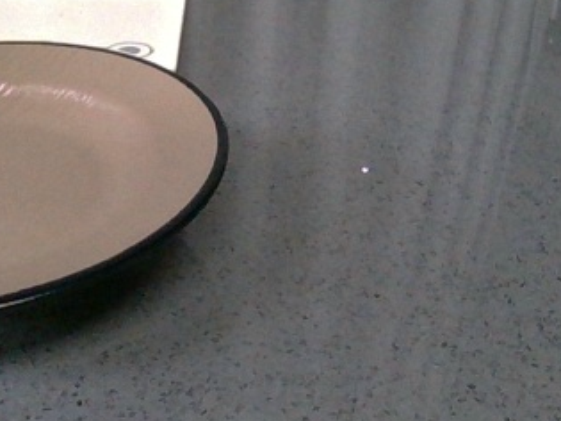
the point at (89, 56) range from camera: 37 centimeters.
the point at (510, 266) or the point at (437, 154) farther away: The point at (437, 154).
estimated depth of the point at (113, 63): 36 centimeters.
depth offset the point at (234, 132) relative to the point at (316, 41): -15 centimeters.
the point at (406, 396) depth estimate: 25 centimeters.
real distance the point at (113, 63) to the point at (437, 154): 19 centimeters.
